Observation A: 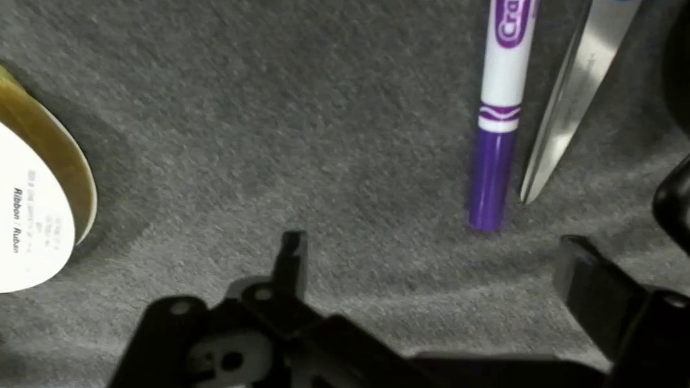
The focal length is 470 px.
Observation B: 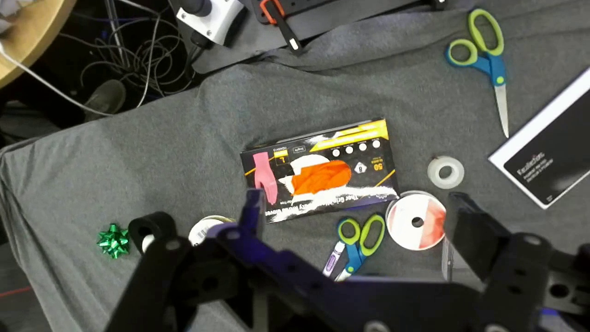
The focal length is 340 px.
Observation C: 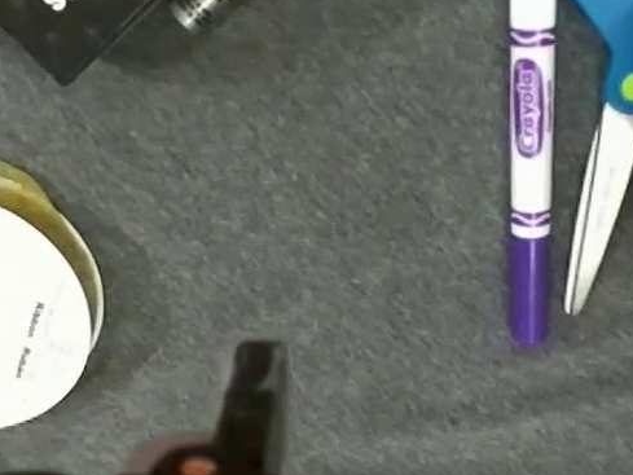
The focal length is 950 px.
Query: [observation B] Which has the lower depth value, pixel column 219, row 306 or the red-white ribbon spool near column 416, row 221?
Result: red-white ribbon spool near column 416, row 221
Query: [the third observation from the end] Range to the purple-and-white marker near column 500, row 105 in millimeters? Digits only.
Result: 171
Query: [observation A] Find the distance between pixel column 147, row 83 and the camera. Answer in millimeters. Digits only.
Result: 181
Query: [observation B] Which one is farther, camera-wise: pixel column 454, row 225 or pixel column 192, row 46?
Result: pixel column 192, row 46
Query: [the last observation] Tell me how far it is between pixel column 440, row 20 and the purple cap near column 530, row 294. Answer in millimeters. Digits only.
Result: 111
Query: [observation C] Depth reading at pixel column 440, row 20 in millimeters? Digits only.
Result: 333
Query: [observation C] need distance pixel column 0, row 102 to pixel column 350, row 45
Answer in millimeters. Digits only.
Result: 128
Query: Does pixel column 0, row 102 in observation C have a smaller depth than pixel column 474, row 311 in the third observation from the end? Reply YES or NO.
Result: NO.
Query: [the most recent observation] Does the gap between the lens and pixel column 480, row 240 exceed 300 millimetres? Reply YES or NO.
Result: YES.
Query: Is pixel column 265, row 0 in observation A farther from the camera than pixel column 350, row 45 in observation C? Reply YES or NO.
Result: NO.
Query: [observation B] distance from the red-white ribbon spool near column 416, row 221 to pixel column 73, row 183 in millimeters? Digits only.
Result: 672
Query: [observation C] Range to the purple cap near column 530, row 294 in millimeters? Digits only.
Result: 365
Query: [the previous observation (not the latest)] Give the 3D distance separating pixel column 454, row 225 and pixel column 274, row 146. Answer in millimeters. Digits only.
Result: 422
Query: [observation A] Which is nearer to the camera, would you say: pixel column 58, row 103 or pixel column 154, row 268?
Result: pixel column 58, row 103
